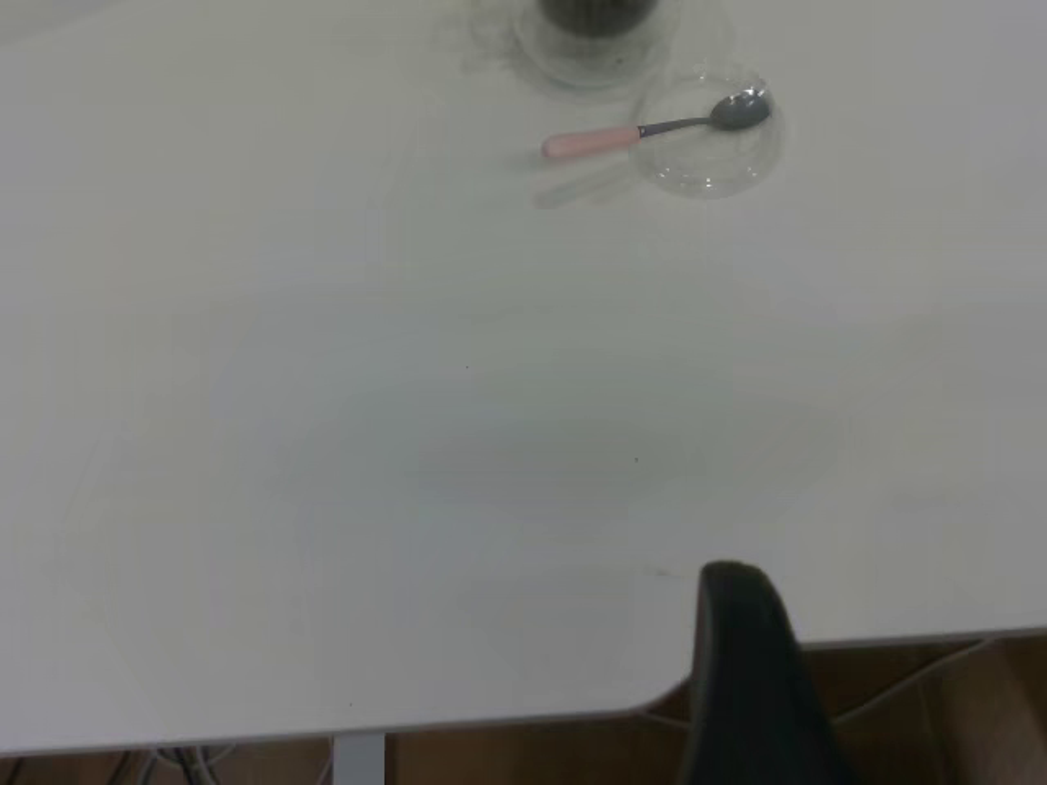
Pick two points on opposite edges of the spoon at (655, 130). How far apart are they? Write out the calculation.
Real size ≈ 13.2 cm
Opposite edges: (546, 157), (767, 104)
Size in pixels = √((767 - 546)² + (157 - 104)²) = 227 px
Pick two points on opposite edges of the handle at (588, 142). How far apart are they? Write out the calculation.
Real size ≈ 5.8 cm
Opposite edges: (541, 149), (640, 136)
Size in pixels = √((640 - 541)² + (149 - 136)²) = 100 px
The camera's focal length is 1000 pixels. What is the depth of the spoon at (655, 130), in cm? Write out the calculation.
Distance from the camera = focal length · real size / size in pixels = 1000 · 13.2 / 227 = 58.1 cm
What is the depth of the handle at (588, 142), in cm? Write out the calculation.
Distance from the camera = focal length · real size / size in pixels = 1000 · 5.8 / 100 = 58.0 cm
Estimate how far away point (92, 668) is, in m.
0.469
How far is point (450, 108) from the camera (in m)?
0.600
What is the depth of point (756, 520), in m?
0.486
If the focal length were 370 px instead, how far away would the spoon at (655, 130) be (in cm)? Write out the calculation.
Distance from the camera = focal length · real size / size in pixels = 370 · 13.2 / 227 = 21.5 cm
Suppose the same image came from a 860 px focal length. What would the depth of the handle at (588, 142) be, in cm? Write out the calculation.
Distance from the camera = focal length · real size / size in pixels = 860 · 5.8 / 100 = 49.9 cm
